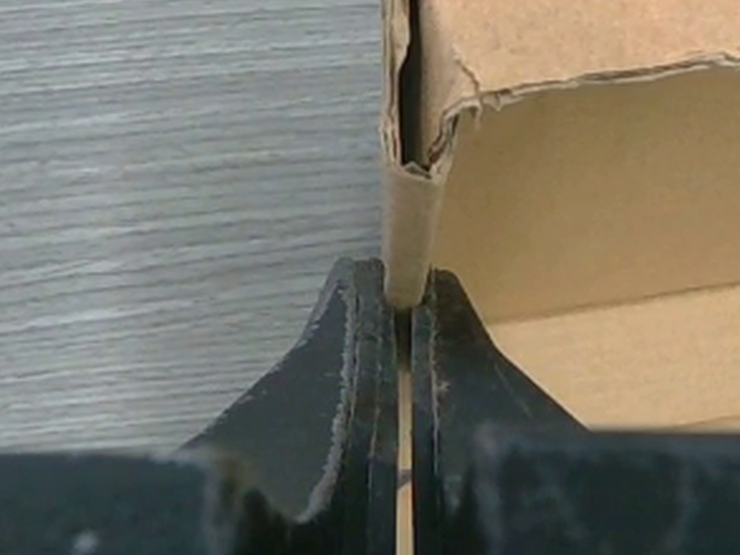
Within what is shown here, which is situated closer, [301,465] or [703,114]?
[301,465]

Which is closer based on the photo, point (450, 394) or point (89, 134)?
point (450, 394)

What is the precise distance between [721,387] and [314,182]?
0.107m

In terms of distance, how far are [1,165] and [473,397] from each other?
0.189 meters

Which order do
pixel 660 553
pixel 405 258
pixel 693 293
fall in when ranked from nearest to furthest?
pixel 660 553
pixel 405 258
pixel 693 293

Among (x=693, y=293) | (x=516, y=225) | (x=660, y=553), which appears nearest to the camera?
(x=660, y=553)

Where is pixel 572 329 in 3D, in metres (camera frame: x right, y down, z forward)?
(0.046, 0.011, 0.224)

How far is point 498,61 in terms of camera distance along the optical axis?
110 mm

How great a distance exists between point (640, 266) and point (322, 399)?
0.123 meters

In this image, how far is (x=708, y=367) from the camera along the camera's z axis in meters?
0.223

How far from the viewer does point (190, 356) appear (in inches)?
9.31

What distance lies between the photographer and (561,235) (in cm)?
18.1

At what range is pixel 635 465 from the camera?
3.5 centimetres

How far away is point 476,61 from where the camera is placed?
11.0 centimetres

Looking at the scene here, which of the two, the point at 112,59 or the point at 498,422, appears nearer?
the point at 498,422

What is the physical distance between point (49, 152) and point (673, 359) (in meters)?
0.159

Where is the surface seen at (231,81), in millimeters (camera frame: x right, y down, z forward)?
(-36, -51, 254)

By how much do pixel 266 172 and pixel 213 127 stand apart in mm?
18

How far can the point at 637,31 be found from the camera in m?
0.112

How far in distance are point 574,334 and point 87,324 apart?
0.372 feet

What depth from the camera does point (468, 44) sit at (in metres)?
0.111

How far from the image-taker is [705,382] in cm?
22.3

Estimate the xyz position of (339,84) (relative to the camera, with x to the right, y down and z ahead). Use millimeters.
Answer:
(-8, -50, 253)
